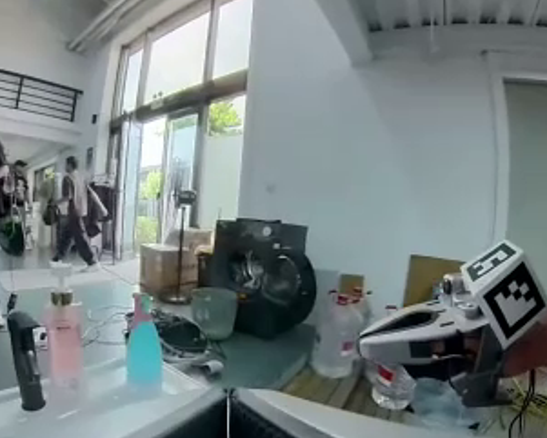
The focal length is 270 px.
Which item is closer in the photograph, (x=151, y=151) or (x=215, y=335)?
(x=215, y=335)

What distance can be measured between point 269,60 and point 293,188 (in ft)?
5.090

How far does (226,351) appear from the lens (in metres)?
1.718

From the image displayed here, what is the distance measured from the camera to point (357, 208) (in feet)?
8.342

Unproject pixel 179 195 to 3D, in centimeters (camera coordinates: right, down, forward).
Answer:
(-93.0, -24.9, 264.6)

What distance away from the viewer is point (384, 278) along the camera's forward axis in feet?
7.795

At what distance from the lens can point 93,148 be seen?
195.51 inches

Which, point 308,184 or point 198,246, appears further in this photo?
point 198,246

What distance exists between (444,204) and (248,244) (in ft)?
5.420

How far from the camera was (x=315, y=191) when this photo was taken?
108.03 inches

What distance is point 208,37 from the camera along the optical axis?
13.120ft

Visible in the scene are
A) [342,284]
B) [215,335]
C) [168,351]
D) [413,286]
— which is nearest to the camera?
[168,351]

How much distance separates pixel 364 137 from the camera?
8.359 feet

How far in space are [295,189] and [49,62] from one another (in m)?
6.468

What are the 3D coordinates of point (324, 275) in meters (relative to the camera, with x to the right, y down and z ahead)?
(0.486, 0.523, 2.582)

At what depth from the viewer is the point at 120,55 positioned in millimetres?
5199

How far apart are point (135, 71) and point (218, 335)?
5578 millimetres

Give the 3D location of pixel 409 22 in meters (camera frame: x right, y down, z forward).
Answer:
(1.274, -1.786, 2.221)

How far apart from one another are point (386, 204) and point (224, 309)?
5.397 ft

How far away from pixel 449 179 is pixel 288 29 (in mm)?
2351

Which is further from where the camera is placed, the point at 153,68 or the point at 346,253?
the point at 153,68

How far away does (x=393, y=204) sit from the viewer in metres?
2.393

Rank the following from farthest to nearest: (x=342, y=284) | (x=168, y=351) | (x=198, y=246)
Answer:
(x=198, y=246), (x=342, y=284), (x=168, y=351)
